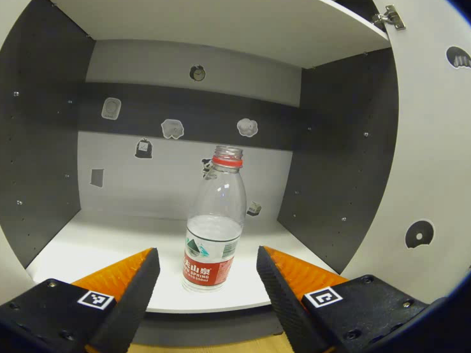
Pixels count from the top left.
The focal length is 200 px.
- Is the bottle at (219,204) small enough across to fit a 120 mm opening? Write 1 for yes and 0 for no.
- 1
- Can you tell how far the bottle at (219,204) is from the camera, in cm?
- ~19.3 cm.
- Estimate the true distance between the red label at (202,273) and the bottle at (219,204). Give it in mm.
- ~102 mm.
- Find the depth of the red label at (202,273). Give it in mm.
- ~199 mm.
